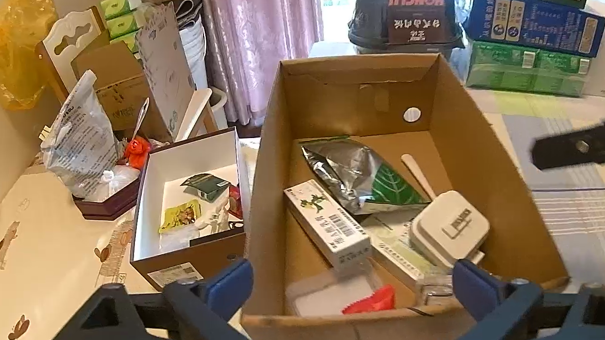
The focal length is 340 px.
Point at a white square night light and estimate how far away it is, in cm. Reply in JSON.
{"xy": [450, 225], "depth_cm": 30.0}
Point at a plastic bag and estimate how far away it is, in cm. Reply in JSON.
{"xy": [79, 145], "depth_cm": 72.7}
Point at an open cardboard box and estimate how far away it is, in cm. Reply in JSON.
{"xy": [498, 163], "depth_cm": 29.0}
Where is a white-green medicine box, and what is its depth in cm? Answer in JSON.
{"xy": [329, 227], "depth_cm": 32.0}
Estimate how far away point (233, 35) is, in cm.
144.7
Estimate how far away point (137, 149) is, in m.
0.83
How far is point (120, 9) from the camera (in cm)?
91.4
